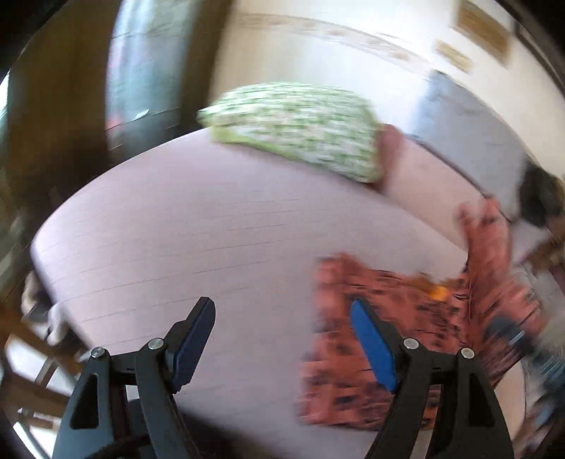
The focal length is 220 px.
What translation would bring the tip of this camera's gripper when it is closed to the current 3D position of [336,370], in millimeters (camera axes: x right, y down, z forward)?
(58, 101, 64)

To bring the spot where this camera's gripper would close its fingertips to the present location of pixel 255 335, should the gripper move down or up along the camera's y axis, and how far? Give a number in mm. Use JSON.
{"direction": "down", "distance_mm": 70}

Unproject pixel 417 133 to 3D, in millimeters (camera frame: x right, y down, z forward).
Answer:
(550, -437, 679)

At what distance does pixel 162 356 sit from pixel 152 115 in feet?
3.060

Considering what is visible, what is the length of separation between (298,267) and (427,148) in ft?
2.463

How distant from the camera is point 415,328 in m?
0.268

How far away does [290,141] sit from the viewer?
520mm

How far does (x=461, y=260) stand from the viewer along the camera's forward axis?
1.814 feet

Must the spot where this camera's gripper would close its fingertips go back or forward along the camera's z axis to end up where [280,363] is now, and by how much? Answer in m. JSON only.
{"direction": "forward", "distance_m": 0.081}

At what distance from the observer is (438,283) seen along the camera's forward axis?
41.5cm

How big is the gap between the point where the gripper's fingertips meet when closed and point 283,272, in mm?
174

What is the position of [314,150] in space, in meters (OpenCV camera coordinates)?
(0.085, -0.240, 0.534)

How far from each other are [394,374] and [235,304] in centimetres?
21.0

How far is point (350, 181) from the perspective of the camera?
0.609 m

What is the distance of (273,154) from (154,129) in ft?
1.848

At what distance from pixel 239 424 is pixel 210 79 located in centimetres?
116.2

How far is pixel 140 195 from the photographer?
332 millimetres

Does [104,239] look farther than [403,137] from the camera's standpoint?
No

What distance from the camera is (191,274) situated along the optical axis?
0.855 feet

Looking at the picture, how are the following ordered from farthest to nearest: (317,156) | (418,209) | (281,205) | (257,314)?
1. (418,209)
2. (317,156)
3. (281,205)
4. (257,314)

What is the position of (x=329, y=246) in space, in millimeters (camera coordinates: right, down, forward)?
(85, 9, 379)

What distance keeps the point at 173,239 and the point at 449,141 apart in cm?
95.6

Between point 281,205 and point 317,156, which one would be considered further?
point 317,156

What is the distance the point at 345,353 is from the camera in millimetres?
212

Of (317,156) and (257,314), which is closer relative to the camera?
(257,314)

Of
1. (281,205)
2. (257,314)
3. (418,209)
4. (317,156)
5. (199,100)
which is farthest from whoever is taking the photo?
(199,100)

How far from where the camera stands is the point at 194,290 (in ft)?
0.808
